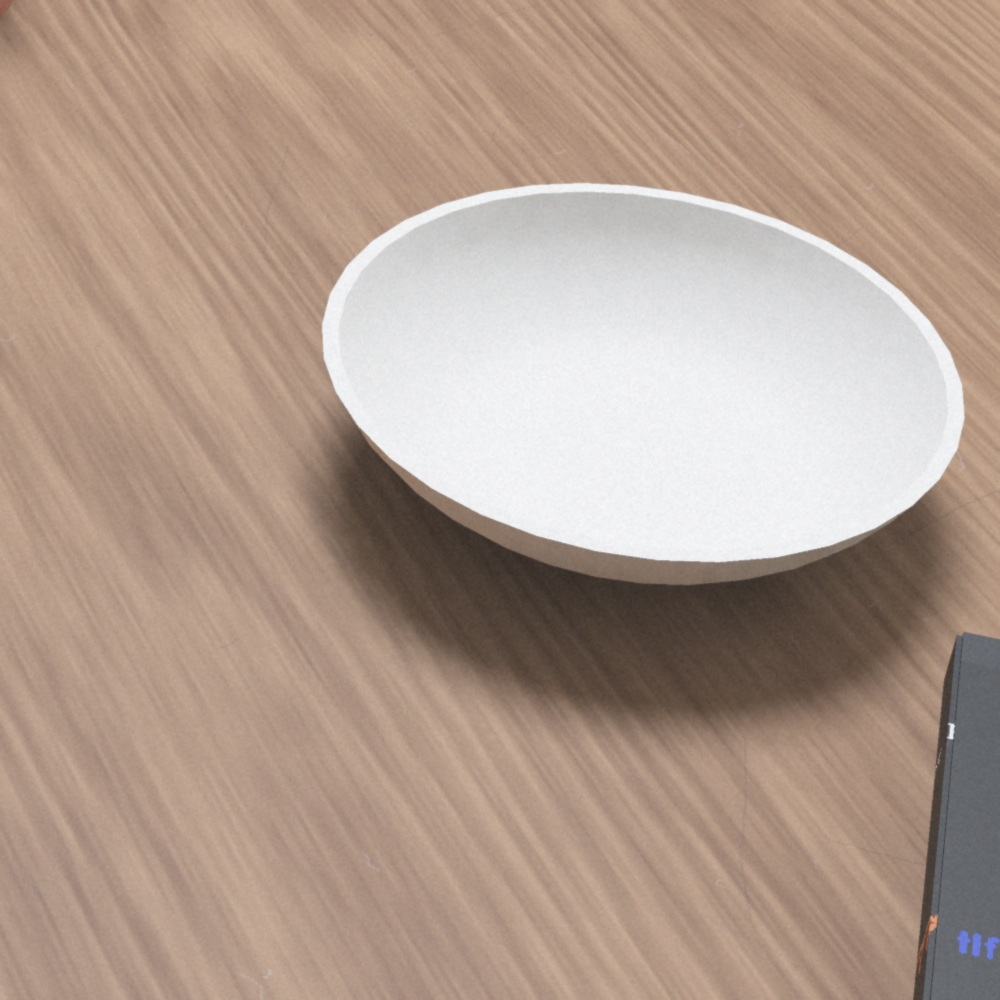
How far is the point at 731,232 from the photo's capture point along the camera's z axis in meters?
0.547

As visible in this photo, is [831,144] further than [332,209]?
Yes

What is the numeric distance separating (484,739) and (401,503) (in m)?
0.064

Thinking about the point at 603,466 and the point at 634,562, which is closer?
the point at 634,562

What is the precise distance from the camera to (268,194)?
582 mm

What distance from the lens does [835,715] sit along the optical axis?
18.49 inches

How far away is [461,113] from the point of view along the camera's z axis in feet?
2.029

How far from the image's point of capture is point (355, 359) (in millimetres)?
502

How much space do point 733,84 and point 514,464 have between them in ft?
0.562

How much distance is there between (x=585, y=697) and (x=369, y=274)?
0.331 ft

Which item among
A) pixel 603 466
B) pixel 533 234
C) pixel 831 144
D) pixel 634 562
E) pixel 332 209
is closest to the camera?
pixel 634 562

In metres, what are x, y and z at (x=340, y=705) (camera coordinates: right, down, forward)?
(-0.027, 0.035, 0.458)

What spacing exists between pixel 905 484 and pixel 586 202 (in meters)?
0.099

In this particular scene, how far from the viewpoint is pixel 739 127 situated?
62.8 cm

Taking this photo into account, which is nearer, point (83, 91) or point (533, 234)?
point (533, 234)

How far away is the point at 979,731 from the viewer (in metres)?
0.453

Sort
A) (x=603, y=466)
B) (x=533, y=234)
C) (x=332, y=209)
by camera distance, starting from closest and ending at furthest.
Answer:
(x=603, y=466), (x=533, y=234), (x=332, y=209)

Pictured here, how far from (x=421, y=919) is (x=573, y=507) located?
0.106 m

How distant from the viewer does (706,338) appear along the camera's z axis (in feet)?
1.785

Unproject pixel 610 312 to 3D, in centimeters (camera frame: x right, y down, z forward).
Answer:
(2.2, -3.8, 54.6)

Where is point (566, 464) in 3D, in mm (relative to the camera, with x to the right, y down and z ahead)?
(13, -7, 511)

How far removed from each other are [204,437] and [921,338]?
139 millimetres

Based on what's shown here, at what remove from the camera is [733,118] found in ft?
2.069
